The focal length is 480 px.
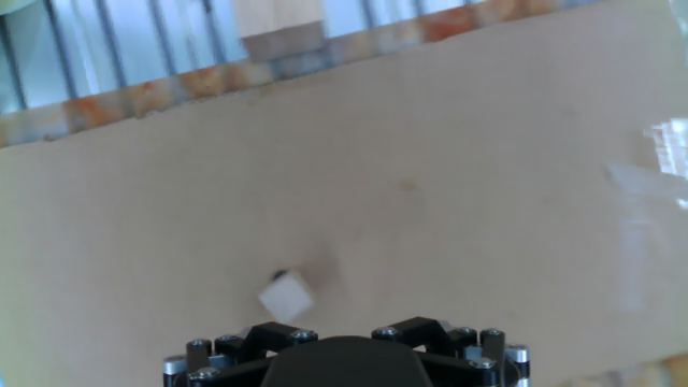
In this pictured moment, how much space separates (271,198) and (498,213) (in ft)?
0.590

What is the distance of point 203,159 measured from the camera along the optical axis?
38.0cm

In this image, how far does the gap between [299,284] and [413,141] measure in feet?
0.466

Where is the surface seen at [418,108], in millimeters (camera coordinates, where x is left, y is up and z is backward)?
(-56, 73, -383)

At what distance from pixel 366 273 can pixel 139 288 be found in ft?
0.581

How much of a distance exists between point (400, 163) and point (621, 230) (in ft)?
0.605

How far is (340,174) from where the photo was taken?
0.382 metres

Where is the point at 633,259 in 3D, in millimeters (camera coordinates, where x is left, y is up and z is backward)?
(-228, -47, -389)

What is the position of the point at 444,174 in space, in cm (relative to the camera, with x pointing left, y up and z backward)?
(-7.6, 2.0, -38.4)

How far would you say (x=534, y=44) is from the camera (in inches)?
15.15

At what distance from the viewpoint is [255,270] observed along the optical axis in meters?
0.382

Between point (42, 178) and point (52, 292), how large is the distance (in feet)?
0.291

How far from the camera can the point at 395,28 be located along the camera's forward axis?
0.388 metres

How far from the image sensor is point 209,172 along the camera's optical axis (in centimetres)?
38.0

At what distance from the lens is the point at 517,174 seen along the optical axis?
0.385 m

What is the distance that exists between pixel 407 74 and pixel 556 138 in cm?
12.8

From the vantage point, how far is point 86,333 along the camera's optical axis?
379 mm

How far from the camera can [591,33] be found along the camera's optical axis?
1.265ft
